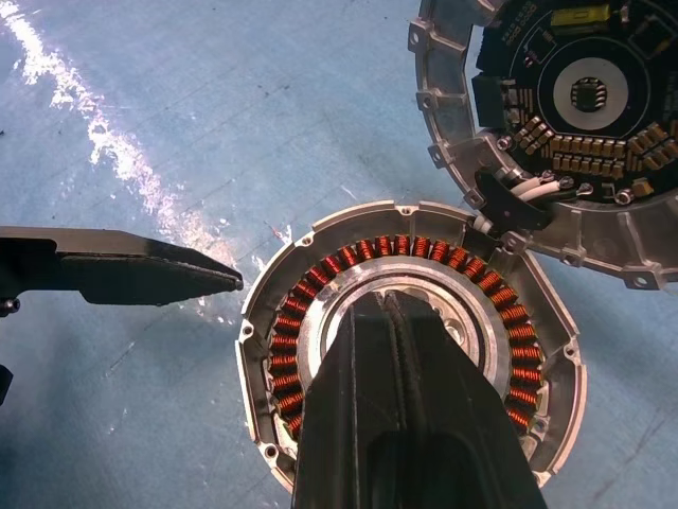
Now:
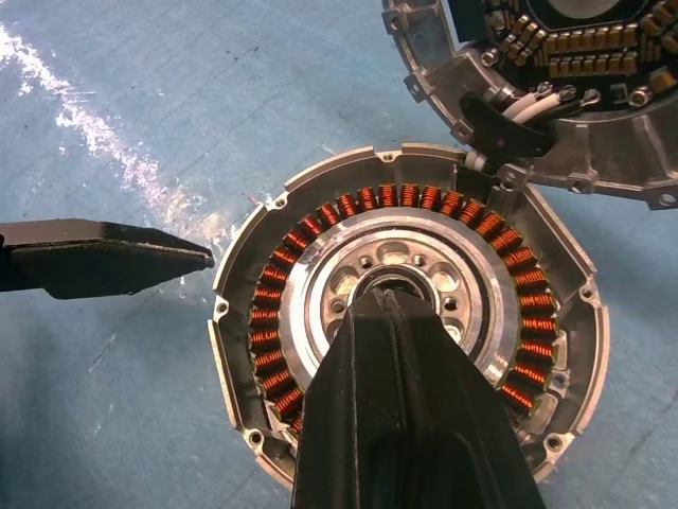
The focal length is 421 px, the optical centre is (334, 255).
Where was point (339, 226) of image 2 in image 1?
[357, 267]
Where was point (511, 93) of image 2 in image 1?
[519, 174]
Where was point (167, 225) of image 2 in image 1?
[191, 243]
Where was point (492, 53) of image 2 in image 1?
[506, 140]
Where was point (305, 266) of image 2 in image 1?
[325, 301]
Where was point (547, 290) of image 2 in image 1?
[535, 344]
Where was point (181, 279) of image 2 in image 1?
[202, 297]
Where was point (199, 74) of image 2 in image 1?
[231, 104]
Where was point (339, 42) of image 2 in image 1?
[364, 91]
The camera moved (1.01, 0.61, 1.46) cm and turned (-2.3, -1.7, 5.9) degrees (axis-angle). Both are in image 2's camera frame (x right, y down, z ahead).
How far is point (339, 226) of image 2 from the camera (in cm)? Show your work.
Match in image 1: (357, 267)
Lens distortion: small
Corrected for the turn = (357, 267) rotated by (2.3, 1.7, -5.9) degrees = (370, 247)
Parallax in x = 370 - 339 = 31 px
Pixels from centre = 370 - 334 = 36 px
Depth = (focal length · move right - pixels from centre · move ahead) / parallax = (421 · 1.01 - 36 · 1.46) / 31 = (425.21 - 52.56) / 31 = 372.65 / 31 = 12.0 cm
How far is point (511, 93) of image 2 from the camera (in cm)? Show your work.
Match in image 1: (519, 174)
Lens distortion: small
Corrected for the turn = (519, 174) rotated by (2.3, 1.7, -5.9) degrees = (525, 135)
Parallax in y = 135 - 93 = 42 px
Pixels from centre = 135 - 255 = -120 px
Depth = (focal length · move down - pixels from centre · move ahead) / parallax = (421 · 0.61 - (-120) · 1.46) / 42 = (256.81 - (-175.2)) / 42 = 432.01 / 42 = 10.3 cm
